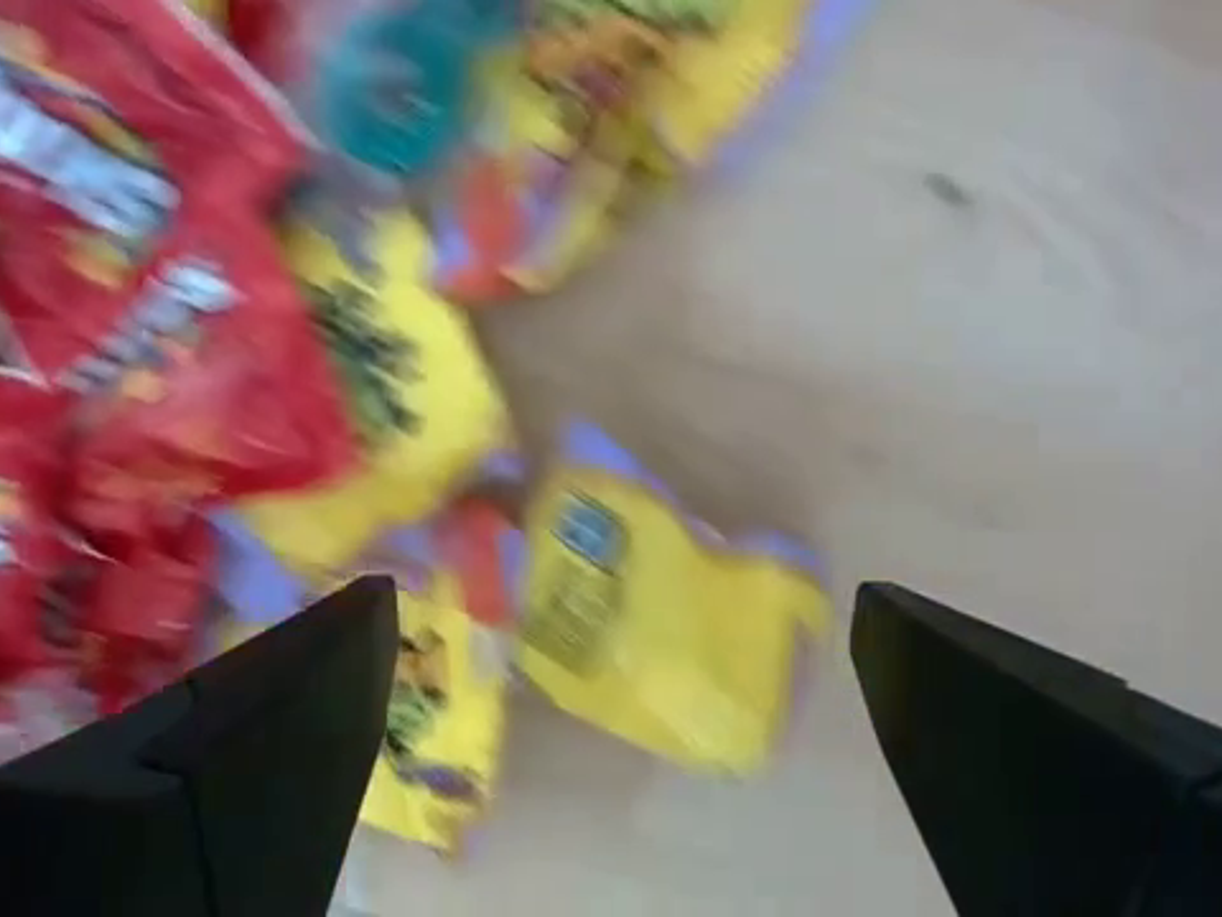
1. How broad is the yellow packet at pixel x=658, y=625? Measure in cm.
Best guess: 5.6cm.
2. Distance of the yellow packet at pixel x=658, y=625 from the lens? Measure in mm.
The camera is 155mm from the yellow packet at pixel x=658, y=625.
